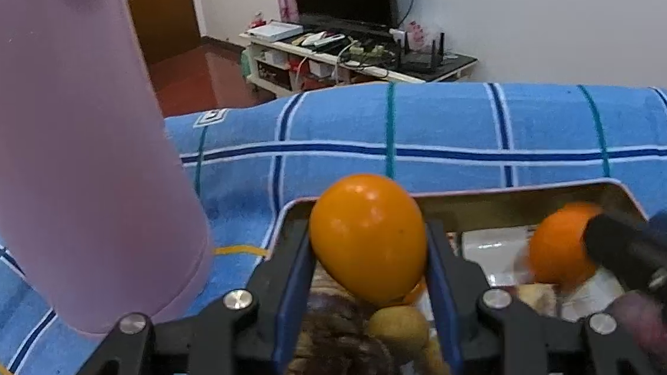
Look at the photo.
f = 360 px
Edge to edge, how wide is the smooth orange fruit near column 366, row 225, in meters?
0.04 meters
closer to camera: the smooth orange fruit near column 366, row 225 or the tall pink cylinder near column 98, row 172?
The smooth orange fruit
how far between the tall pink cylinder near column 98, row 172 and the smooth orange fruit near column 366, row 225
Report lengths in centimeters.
13 centimeters
